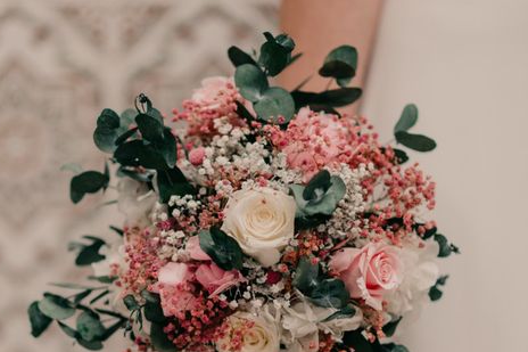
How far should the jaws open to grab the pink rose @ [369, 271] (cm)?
4.7 cm
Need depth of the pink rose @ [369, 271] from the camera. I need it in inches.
23.8 in
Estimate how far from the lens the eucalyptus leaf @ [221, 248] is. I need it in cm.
59.6 cm
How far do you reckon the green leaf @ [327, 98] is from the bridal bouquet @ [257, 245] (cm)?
15.7 cm
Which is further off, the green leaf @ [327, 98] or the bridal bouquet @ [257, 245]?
The green leaf
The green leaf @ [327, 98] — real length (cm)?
4.8 cm
